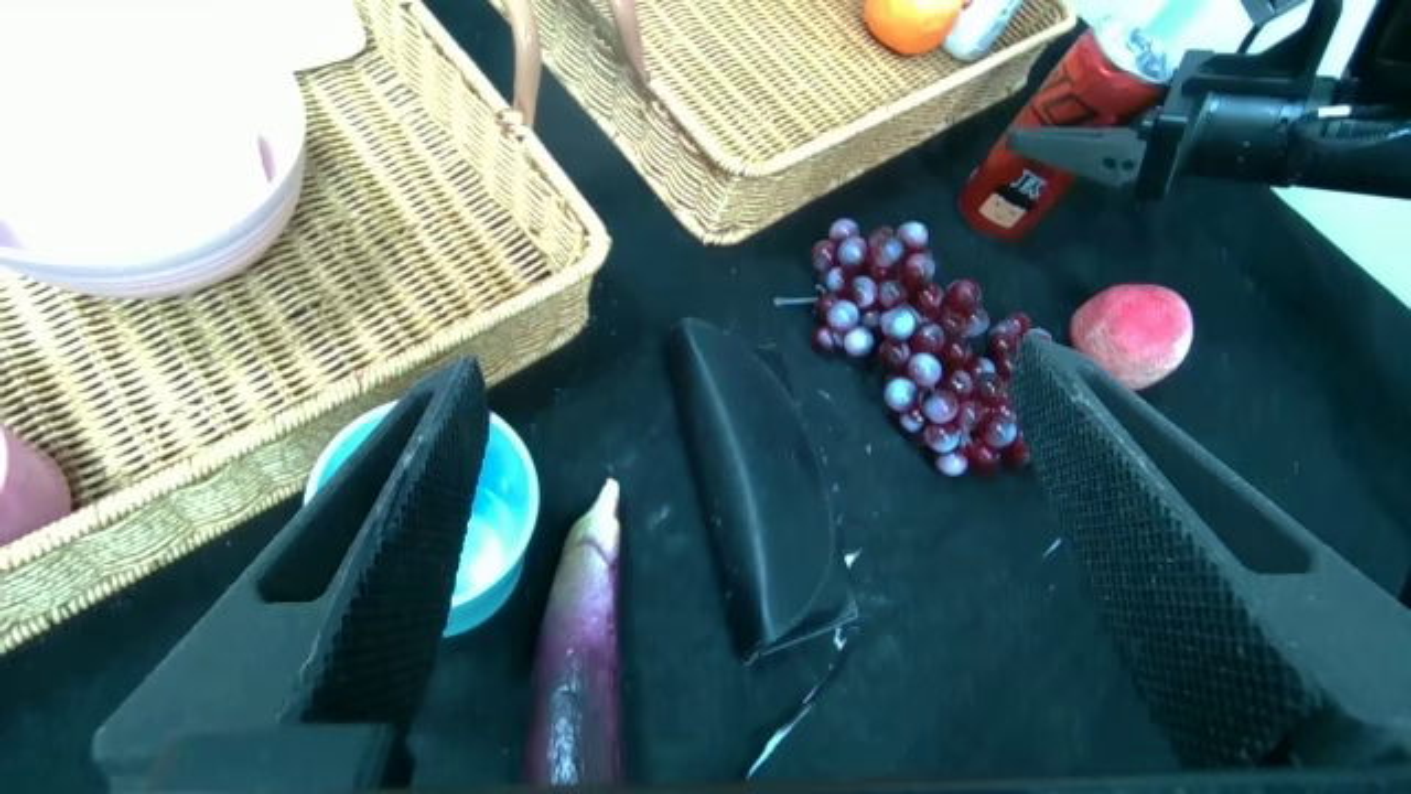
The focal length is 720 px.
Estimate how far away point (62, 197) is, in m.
0.311
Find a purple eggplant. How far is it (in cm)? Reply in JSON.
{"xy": [576, 724], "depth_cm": 28.0}
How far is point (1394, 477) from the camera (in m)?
0.522
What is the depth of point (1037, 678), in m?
0.382
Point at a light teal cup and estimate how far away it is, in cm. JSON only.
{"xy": [508, 488], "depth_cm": 26.9}
